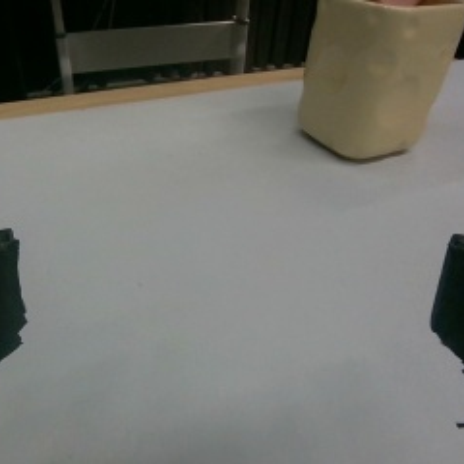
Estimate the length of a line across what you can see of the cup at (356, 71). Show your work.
Physical size: about 10.0 cm
Opposite edges: (305, 62), (441, 86)
Size in the image = sqrt((441 - 305)^2 + (86 - 62)^2) = 138 px
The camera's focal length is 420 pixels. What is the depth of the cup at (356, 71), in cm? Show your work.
Distance = focal length * physical size / size in the image = 420 * 10.0 / 138 = 30.4 cm
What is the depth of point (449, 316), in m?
0.09
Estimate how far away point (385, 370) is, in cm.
18.3
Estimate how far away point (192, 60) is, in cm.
177.9
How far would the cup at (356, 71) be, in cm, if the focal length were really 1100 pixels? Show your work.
Distance = focal length * physical size / size in the image = 1100 * 10.0 / 138 = 79.7 cm
